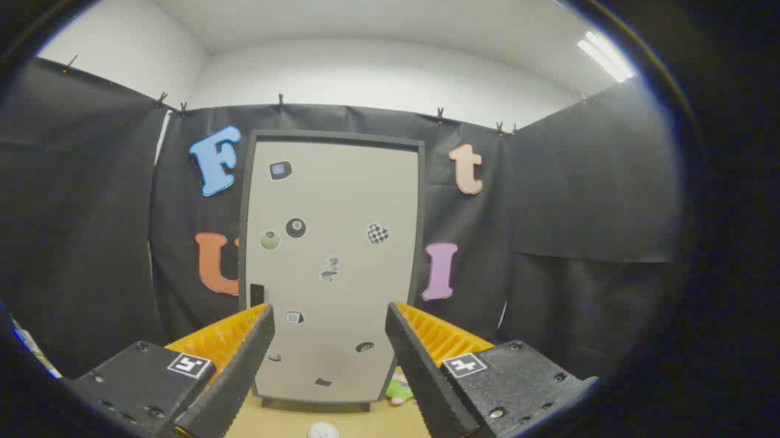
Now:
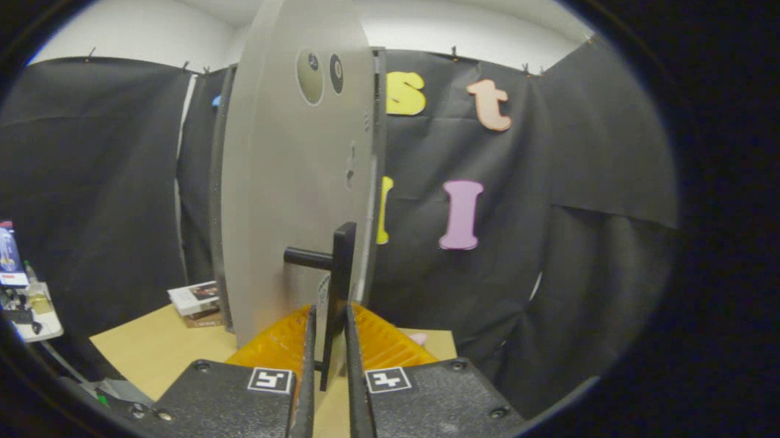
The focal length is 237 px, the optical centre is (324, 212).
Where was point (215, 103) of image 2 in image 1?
[194, 149]
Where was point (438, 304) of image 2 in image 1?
hidden
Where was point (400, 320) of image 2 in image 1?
hidden
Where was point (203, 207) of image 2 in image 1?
[182, 260]
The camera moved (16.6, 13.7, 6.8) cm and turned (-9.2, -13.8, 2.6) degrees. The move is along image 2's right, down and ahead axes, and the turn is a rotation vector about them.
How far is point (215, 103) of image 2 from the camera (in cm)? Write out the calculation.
Same point in image 1: (194, 149)
Lens distortion: too large to triangulate
Estimated depth ≈ 96.1 cm
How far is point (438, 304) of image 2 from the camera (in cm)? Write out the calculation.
Same point in image 1: hidden, so can't triangulate
Estimated depth ≈ 82.1 cm
